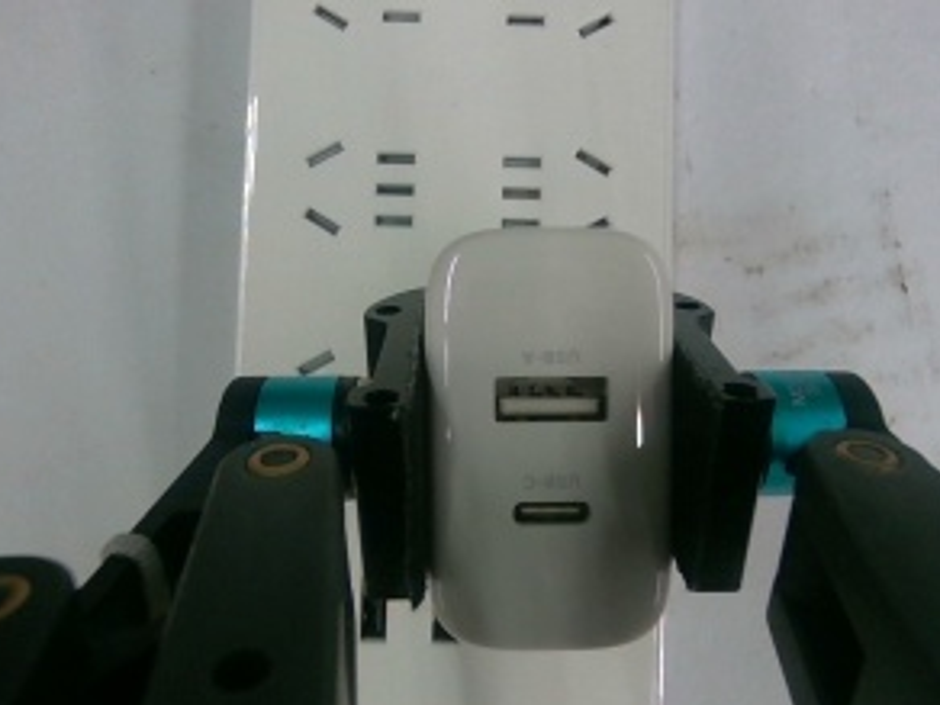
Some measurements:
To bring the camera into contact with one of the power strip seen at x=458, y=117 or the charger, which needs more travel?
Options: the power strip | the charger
the power strip
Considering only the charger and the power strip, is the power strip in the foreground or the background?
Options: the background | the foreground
the background
